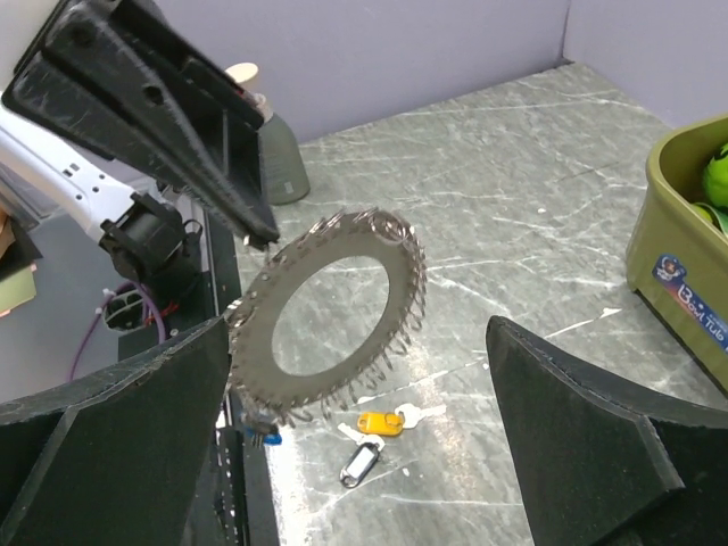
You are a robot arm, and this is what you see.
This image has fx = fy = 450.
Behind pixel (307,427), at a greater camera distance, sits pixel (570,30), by 36.6 centimetres.
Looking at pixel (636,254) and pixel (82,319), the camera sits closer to pixel (636,254).
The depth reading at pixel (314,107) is 80.6 centimetres.
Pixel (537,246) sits 59.2 centimetres from the camera.
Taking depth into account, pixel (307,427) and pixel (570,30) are 85.4 centimetres apart.
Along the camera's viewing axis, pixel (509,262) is 58.2 centimetres out.
